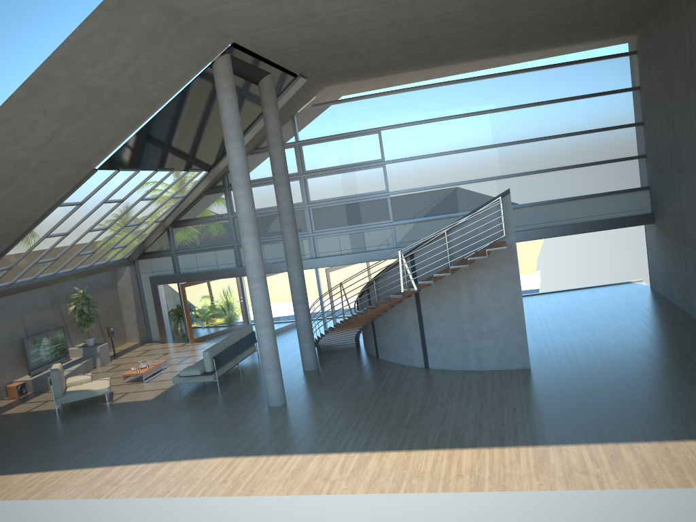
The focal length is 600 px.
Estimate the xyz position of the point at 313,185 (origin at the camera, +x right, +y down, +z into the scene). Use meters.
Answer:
(-1.02, -2.23, 17.86)

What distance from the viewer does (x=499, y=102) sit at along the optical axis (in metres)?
16.9

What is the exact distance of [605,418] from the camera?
929 centimetres

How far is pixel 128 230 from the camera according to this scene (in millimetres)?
17249

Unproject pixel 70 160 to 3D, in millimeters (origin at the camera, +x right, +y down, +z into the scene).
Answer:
(-5215, -1896, 11322)

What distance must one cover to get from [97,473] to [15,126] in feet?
18.8

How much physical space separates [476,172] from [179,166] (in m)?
8.14

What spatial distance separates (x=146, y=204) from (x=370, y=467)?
1048cm

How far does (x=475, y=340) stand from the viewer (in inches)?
488

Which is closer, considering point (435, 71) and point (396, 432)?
point (396, 432)

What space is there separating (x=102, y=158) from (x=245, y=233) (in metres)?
3.32

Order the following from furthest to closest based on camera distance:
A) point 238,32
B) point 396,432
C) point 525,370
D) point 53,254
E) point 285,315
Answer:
point 285,315 → point 53,254 → point 525,370 → point 238,32 → point 396,432

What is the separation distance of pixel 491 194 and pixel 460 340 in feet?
20.0

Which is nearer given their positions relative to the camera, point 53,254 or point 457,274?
point 457,274

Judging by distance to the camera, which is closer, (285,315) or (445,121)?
(445,121)

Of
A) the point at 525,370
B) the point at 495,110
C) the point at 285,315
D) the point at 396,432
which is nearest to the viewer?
the point at 396,432

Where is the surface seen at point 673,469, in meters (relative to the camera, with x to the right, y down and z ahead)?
(4.06, 2.60, 7.53)

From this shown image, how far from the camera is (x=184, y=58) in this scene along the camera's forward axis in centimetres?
1069

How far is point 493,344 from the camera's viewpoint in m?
12.3

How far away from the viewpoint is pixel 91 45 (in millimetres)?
8637

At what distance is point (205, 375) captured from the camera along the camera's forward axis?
45.7ft

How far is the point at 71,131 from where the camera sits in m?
10.4

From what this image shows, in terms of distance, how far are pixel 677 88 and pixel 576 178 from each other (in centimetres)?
404
